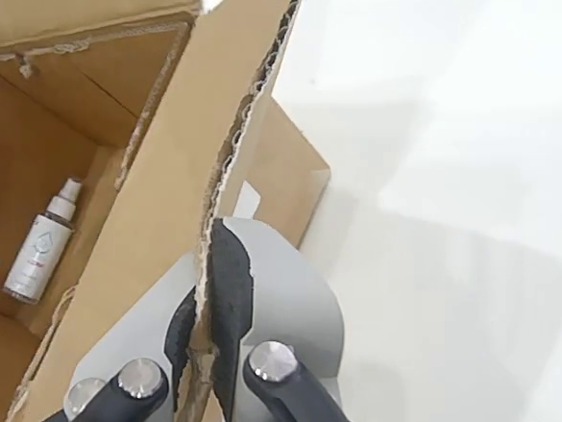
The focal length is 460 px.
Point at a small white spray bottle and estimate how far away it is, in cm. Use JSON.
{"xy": [42, 243], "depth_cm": 43.0}
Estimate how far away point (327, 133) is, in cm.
34.6
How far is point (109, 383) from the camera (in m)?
0.08
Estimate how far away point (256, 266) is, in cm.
10.1
